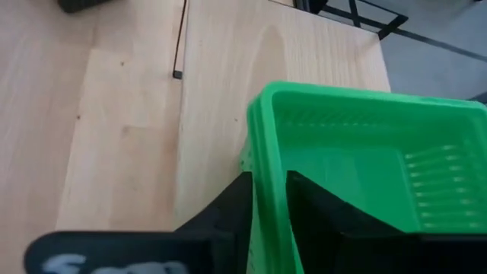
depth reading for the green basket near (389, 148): 17.9 centimeters
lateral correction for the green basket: right: 9.6 centimeters
